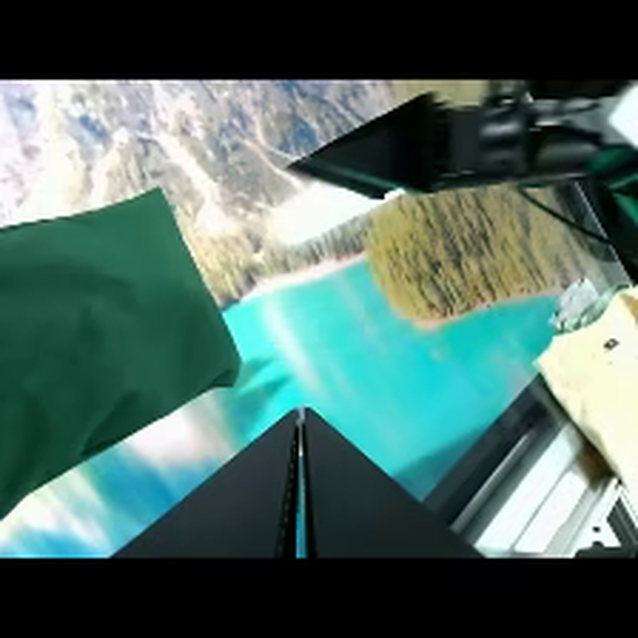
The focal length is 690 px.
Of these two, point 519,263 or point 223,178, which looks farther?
point 519,263

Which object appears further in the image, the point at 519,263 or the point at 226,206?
the point at 519,263

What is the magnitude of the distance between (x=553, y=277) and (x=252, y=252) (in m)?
0.538

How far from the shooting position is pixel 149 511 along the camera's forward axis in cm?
54.3

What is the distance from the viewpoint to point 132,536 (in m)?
0.529

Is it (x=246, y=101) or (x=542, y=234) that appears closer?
(x=246, y=101)

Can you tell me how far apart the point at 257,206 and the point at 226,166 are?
0.168 ft

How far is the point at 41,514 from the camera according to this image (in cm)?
49.4

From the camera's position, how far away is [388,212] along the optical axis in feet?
2.739

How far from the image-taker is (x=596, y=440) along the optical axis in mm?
901

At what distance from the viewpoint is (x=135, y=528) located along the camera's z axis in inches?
20.94

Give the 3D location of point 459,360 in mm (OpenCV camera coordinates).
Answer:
(199, 38, 831)

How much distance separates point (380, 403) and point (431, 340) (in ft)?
0.411

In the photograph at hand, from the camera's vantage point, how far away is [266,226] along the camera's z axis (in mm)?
710

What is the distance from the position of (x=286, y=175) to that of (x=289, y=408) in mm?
262

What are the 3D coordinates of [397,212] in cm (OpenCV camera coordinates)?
(12.5, -14.4, 84.5)

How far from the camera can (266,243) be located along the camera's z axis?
70.4cm

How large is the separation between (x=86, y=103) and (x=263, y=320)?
258 millimetres

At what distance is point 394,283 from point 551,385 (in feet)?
0.882

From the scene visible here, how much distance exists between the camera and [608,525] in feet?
2.917

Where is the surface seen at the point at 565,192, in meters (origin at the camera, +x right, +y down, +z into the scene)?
(0.441, -0.224, 1.119)
